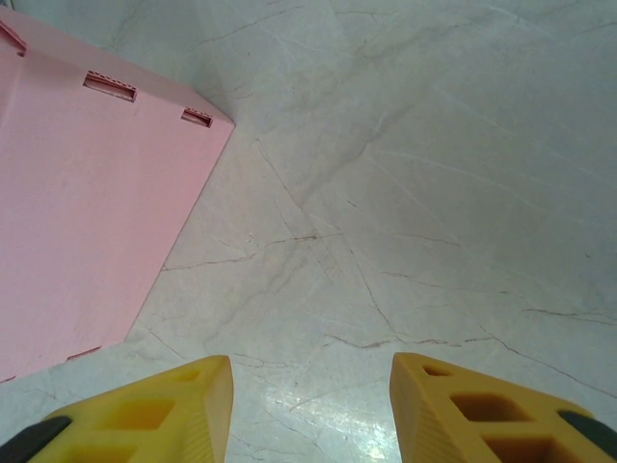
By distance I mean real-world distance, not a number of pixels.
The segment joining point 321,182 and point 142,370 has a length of 6.3 inches.
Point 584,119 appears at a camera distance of 5.0 inches.
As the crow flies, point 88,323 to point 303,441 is 4.8 inches.
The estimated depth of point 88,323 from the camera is 7.6 inches.
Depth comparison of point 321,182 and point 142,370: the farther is point 142,370.
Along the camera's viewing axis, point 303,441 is 6.9 inches out.
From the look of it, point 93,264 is 6.7 inches from the camera.
